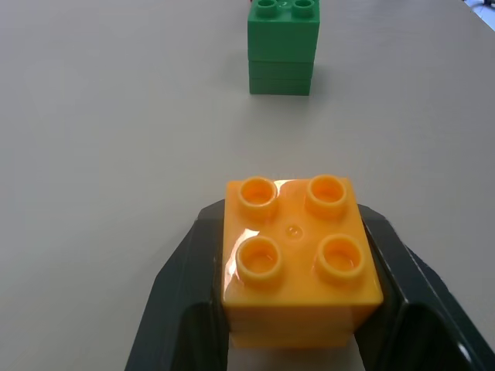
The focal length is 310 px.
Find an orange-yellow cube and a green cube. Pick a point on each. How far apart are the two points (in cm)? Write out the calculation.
Orange-yellow cube: at (298, 258), depth ≈ 6.5 cm
Green cube: at (283, 46), depth ≈ 13.6 cm
Offset across the image ≈ 7.9 cm
Depth offset = 13.6 − 6.5 = 7.1 cm
Distance = √(offset across the image² + depth offset²) = √(7.9² + 7.1²) = 10.6 cm
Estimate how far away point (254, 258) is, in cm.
6.5
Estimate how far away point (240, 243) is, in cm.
6.3
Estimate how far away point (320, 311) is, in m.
0.06
